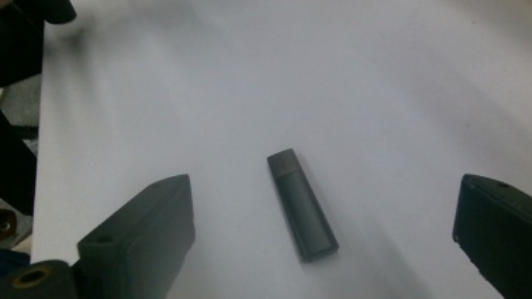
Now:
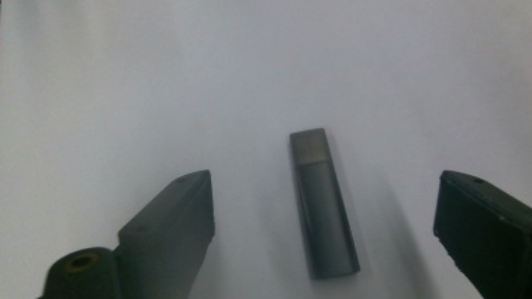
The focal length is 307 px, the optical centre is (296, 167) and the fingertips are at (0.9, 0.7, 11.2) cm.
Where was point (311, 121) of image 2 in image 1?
[283, 147]
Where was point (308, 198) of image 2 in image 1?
[287, 199]
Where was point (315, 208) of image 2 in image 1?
[293, 204]
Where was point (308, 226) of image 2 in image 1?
[291, 220]
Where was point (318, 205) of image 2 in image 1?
[296, 202]
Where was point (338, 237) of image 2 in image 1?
[315, 222]
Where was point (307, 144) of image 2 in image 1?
[280, 161]
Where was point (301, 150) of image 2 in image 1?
[277, 166]
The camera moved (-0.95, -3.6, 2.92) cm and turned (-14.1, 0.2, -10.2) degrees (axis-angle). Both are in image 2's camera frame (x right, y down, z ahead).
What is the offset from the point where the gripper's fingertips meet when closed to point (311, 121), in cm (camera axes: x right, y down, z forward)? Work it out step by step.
In image 1: (283, 147)
Lens distortion: small
Corrected for the turn = (283, 147) rotated by (14.1, -0.2, 10.2) degrees = (292, 66)
Shift in y = 66 - 121 = -55 px
Pixels from centre = 66 - 167 = -101 px
Depth = (focal length * move down - pixels from centre * move ahead) / shift = (307 * (-3.6) - (-101) * 2.92) / (-55) = (-1105.2 - (-294.92)) / (-55) = -810.28 / (-55) = 14.7 cm
Right of the camera = (x - centre x) * depth / focal length = (311 - 296) * 14.7 / 307 = 0.7 cm
Down from the camera = (y - centre y) * depth / focal length = (121 - 167) * 14.7 / 307 = -2.2 cm
Offset = (right, down, depth) - fingertips = (0.7, -2.2, 14.7) - (0.9, 0.7, 11.2) = (-0.2, -2.9, 3.5) cm
Between the fingers? no
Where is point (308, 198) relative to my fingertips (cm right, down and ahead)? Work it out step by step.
In image 1: (287, 199)
Lens distortion: small
Corrected for the turn = (287, 199) rotated by (14.1, -0.2, 10.2) degrees = (287, 121)
Shift in y = 121 - 198 = -77 px
Pixels from centre = 121 - 167 = -46 px
Depth = (focal length * move down - pixels from centre * move ahead) / shift = (307 * (-3.6) - (-46) * 2.92) / (-77) = (-1105.2 - (-134.32)) / (-77) = -970.88 / (-77) = 12.6 cm
Right of the camera = (x - centre x) * depth / focal length = (308 - 296) * 12.6 / 307 = 0.5 cm
Down from the camera = (y - centre y) * depth / focal length = (198 - 167) * 12.6 / 307 = 1.3 cm
Offset = (right, down, depth) - fingertips = (0.5, 1.3, 12.6) - (0.9, 0.7, 11.2) = (-0.4, 0.6, 1.4) cm
Between the fingers? maybe
